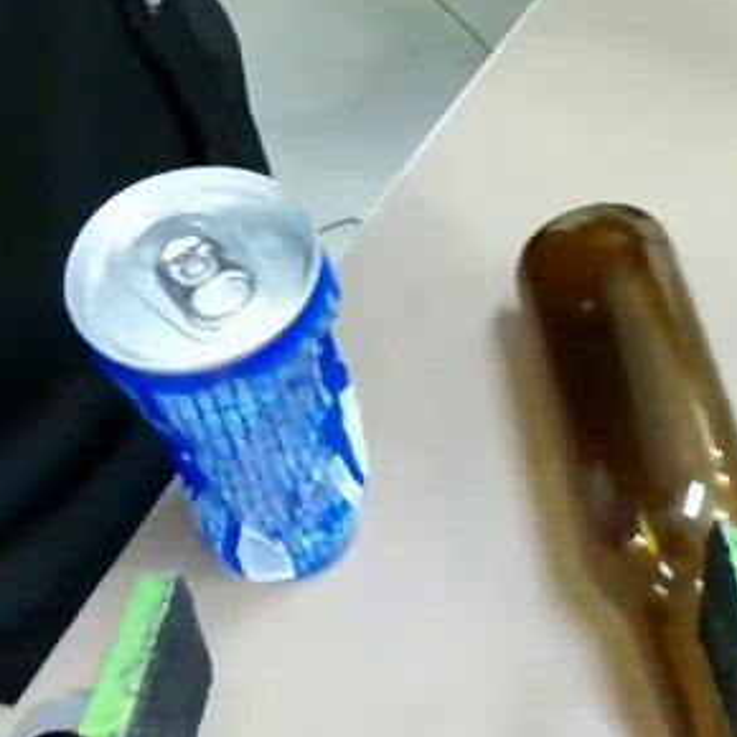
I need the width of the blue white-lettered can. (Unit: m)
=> 0.044 metres
